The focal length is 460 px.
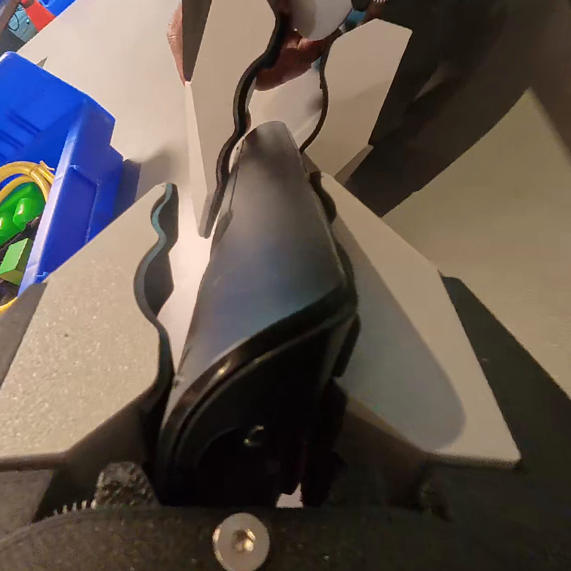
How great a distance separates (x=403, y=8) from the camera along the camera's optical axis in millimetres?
150

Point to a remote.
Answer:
(264, 278)

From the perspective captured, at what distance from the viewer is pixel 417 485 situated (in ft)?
0.228

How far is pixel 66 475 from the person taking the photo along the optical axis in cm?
6.3

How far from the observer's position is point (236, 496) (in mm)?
76

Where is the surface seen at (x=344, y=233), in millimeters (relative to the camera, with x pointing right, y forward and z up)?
(13, 107, 13)

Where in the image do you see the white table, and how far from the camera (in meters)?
(525, 217), 0.160 meters

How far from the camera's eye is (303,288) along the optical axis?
0.069 meters

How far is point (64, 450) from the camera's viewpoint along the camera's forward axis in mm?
64

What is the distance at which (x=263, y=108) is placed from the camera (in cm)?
26.2

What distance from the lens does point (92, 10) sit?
1.832ft
